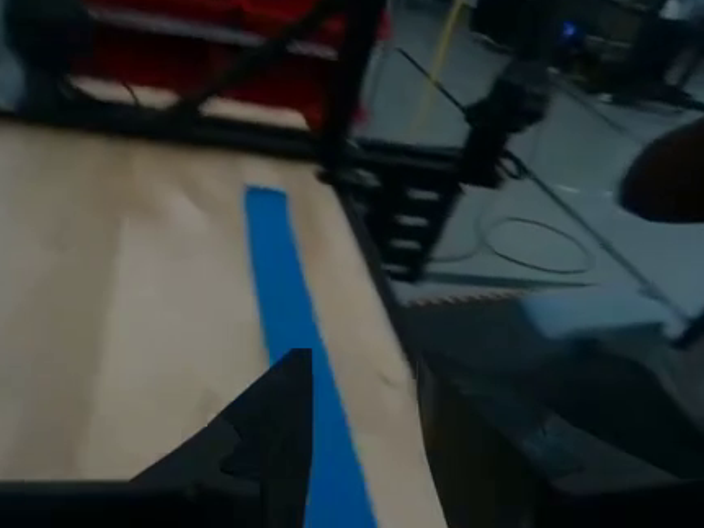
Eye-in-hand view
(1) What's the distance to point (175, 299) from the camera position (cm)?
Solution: About 45.3 centimeters.
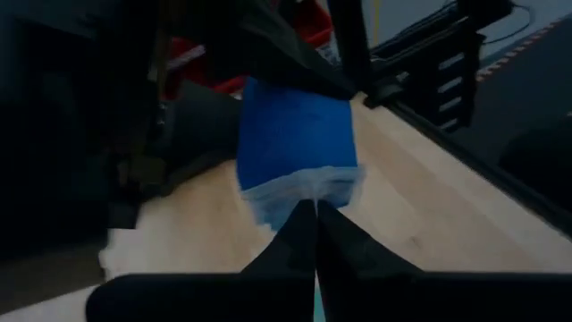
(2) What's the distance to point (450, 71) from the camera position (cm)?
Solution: About 48.9 centimeters.
